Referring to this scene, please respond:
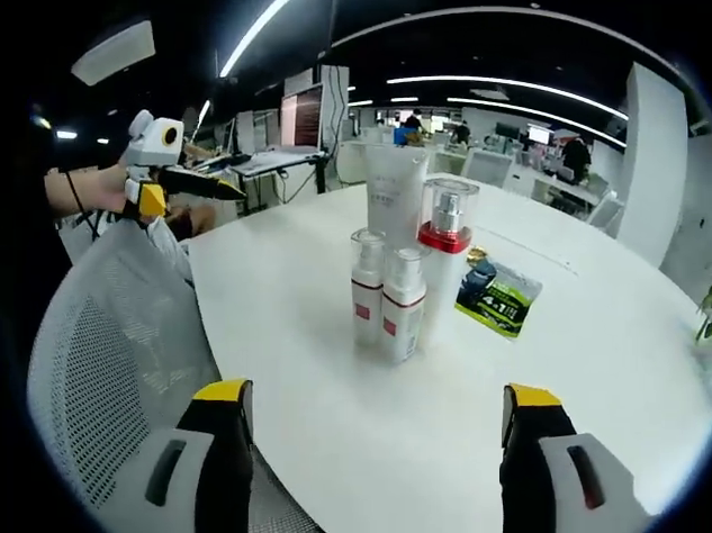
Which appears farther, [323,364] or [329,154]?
[329,154]

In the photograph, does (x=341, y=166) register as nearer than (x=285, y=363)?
No

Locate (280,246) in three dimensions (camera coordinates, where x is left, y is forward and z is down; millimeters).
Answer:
(145, 442, -38)

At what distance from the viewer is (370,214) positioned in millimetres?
212

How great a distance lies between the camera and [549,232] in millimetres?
510

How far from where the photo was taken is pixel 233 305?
11.85 inches

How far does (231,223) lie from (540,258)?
761 mm

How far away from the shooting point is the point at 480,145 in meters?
4.549

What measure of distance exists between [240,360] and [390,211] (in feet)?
0.712

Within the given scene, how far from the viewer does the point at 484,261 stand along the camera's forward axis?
1.196 ft

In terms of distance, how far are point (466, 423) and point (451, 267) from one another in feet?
0.454

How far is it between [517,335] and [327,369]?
0.744 feet

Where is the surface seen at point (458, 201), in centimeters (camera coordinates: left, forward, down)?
(-7.3, 15.5, -4.7)

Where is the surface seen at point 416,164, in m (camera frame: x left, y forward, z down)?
(-0.046, 0.168, -0.079)

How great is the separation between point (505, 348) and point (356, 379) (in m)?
0.172

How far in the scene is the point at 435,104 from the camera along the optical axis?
174.40 inches

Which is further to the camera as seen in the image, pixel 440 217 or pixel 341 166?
pixel 341 166

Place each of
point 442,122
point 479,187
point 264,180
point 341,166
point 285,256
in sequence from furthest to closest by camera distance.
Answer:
point 442,122
point 341,166
point 264,180
point 479,187
point 285,256

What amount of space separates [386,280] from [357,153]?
3.869 m

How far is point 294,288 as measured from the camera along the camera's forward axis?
0.330 m

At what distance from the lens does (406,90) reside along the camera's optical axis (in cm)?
441.4

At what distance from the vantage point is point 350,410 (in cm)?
17.9

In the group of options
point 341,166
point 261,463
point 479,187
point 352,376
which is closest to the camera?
point 261,463
